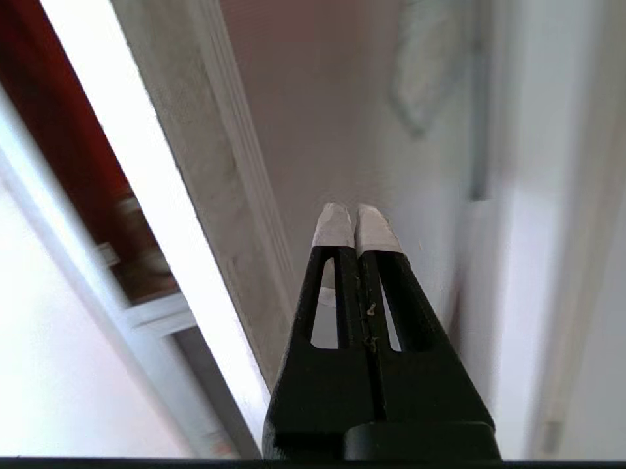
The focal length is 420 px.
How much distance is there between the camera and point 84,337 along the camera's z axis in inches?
35.39

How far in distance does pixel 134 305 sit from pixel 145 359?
99 millimetres

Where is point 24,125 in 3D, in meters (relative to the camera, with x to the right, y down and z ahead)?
(-0.365, -0.138, 0.534)

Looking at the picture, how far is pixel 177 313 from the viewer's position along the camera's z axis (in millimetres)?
674

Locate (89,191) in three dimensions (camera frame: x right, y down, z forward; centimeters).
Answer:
(-32.7, -6.2, 61.7)

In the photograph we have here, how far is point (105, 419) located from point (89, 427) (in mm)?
43

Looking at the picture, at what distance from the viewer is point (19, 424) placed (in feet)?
3.15

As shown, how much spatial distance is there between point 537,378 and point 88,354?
2.989 feet

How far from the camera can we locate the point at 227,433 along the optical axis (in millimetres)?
847

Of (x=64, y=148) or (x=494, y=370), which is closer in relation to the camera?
(x=64, y=148)

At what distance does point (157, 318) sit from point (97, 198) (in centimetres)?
20.4

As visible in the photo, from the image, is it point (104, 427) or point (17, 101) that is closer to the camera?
point (17, 101)

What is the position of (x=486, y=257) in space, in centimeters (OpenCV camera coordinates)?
(32.3, 4.3, 78.2)

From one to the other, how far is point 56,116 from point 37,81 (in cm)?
4.7

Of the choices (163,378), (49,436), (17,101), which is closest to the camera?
(17,101)

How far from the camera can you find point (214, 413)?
812mm

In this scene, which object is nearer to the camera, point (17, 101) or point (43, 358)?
point (17, 101)

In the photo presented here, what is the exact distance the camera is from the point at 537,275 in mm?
663

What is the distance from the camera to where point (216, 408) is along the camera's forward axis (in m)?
0.81

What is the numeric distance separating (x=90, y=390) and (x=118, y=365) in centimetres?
9.7

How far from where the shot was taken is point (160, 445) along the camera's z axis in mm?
1105

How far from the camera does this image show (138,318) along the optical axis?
2.171 feet

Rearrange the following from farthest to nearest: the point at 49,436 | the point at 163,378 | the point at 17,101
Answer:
the point at 49,436, the point at 163,378, the point at 17,101
